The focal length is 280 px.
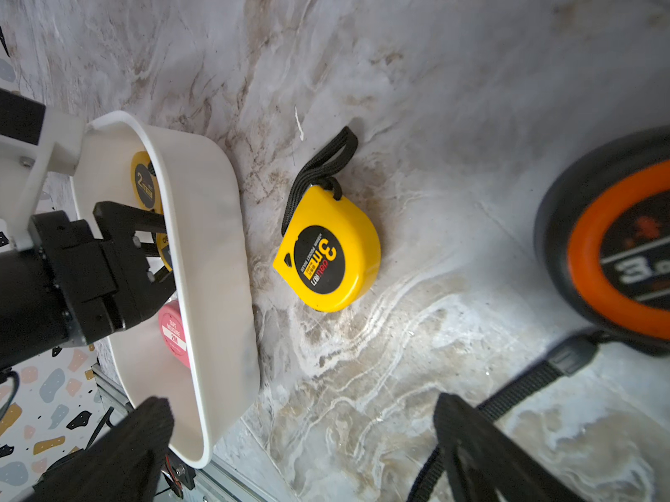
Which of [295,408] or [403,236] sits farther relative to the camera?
[295,408]

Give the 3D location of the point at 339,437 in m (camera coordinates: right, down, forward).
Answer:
(0.002, 0.128, 0.210)

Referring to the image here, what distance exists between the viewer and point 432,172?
138 mm

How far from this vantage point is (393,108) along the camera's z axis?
0.459 ft

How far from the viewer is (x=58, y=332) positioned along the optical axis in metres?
0.139

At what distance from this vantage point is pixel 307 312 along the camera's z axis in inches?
7.85

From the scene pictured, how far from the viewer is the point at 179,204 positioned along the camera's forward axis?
15.7cm

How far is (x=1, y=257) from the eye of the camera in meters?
0.127

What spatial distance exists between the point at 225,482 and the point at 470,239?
1.261ft

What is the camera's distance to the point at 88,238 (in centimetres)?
14.7

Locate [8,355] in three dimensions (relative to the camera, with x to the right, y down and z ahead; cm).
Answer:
(-16.4, 4.9, 12.4)

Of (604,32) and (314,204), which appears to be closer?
(604,32)

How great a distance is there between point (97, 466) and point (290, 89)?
0.576 ft

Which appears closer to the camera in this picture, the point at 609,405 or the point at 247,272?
the point at 609,405

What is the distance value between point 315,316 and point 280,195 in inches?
3.19

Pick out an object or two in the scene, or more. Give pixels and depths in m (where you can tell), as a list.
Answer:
- box (212, 260): 0.181 m
- black-and-orange tape measure (640, 243)

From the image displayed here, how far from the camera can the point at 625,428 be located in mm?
124

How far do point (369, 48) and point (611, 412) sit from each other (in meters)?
0.178
